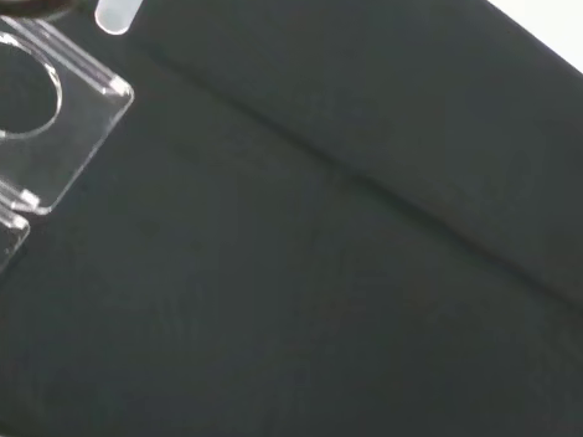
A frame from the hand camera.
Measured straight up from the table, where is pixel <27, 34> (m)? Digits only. 0.000
